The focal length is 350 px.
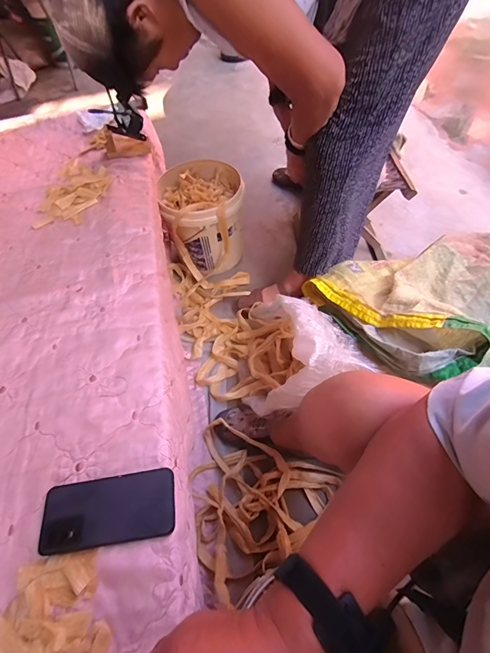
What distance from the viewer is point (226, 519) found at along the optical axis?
2.471 feet

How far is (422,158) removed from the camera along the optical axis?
1.440 m

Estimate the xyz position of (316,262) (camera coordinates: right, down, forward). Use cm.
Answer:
(18.6, -16.6, 89.2)

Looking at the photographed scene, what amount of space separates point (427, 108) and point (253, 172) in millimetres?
945

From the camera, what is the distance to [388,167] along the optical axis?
930 mm

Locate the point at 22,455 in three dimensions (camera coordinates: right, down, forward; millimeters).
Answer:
(-314, 182, 486)

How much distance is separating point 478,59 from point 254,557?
2.551 metres

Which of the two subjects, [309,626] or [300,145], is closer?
[309,626]

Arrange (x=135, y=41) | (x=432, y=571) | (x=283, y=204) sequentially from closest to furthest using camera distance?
(x=432, y=571)
(x=135, y=41)
(x=283, y=204)

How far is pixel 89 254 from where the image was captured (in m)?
0.703

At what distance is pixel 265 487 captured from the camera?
76.7cm

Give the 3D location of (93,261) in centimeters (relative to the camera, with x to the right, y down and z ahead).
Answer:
(-30.3, -13.0, 69.1)

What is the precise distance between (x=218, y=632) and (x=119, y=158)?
0.953 m

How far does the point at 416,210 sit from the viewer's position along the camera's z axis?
1.247 metres

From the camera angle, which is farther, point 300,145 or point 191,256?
point 191,256

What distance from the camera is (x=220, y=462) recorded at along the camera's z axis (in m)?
0.817

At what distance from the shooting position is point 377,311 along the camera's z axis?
73.9 centimetres

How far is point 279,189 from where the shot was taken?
4.565ft

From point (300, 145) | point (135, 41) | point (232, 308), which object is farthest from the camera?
point (232, 308)

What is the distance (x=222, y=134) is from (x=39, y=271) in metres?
1.352

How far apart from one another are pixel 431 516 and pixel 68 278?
26.56 inches

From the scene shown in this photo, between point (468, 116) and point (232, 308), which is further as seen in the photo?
point (468, 116)

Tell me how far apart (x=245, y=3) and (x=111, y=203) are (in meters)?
0.449
